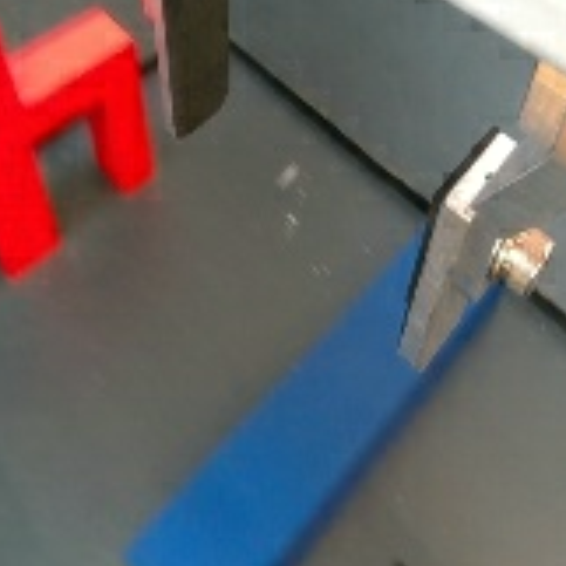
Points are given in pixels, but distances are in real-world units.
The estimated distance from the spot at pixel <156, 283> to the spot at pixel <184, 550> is 128 mm.
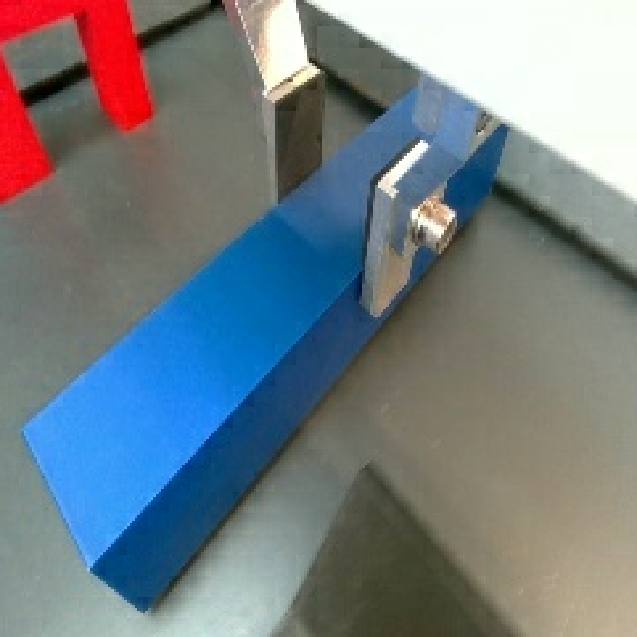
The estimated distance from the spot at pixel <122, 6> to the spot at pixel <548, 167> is 222 mm.
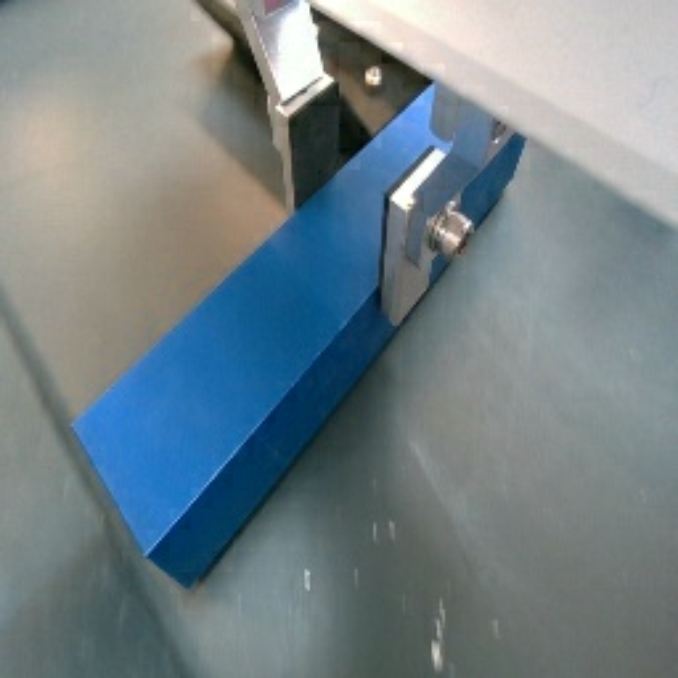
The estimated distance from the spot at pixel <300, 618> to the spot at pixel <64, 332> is 132 mm.
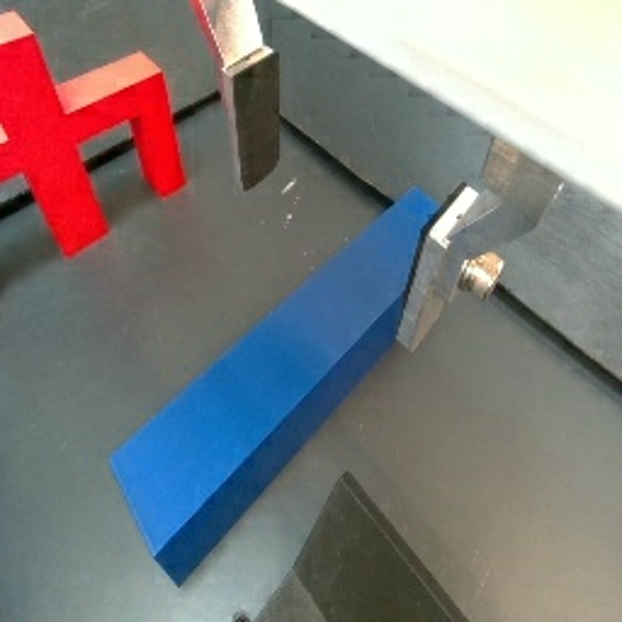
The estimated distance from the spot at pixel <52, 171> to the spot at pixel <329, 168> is 190 mm.
